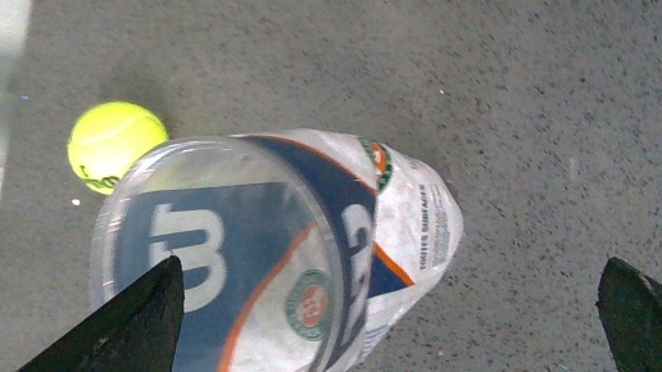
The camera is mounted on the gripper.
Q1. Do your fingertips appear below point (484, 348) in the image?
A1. no

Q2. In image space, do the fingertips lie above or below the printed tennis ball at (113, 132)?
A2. below

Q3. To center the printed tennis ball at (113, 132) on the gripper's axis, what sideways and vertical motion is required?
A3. 16.4 centimeters left / 8.3 centimeters down

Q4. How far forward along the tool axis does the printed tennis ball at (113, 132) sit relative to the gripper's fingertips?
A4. about 24.0 centimeters

